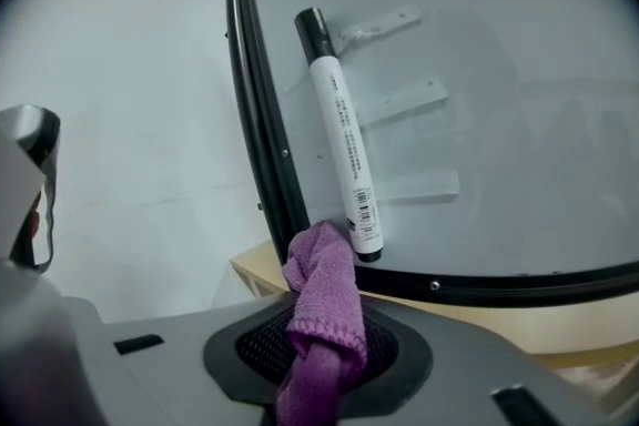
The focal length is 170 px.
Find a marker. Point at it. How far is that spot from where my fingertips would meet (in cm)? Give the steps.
Where the fingertips would meet: at (313, 291), depth ≈ 10.7 cm
Marker: at (324, 67), depth ≈ 7.0 cm
Ahead = object depth - fingertip depth = 7.0 - 10.7 = -3.7 cm
Right of the fingertips ≈ 0.7 cm
Down from the fingertips ≈ -12.7 cm
Straight-line distance = sqrt(ahead^2 + right^2 + down^2) = sqrt((-3.7)^2 + 0.7^2 + (-12.7)^2) = 13.2 cm
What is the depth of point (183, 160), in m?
0.389
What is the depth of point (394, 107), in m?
0.070
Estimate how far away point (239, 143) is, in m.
0.517
